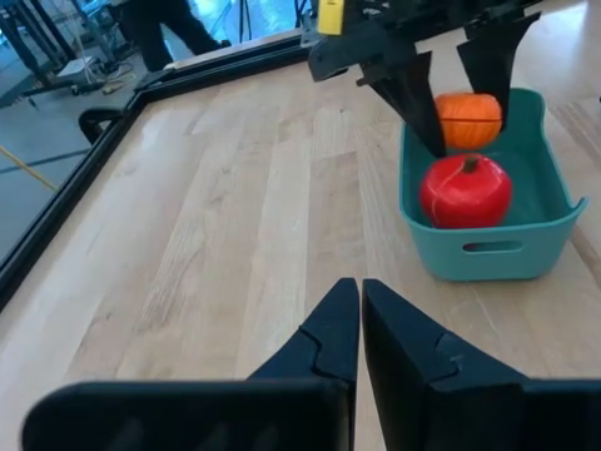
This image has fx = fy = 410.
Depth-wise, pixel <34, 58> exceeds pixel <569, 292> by 3.34 m.
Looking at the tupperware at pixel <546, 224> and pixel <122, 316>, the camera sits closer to the tupperware at pixel <546, 224>.
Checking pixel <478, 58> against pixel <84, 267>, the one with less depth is pixel <478, 58>.
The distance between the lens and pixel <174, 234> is 0.39 m.
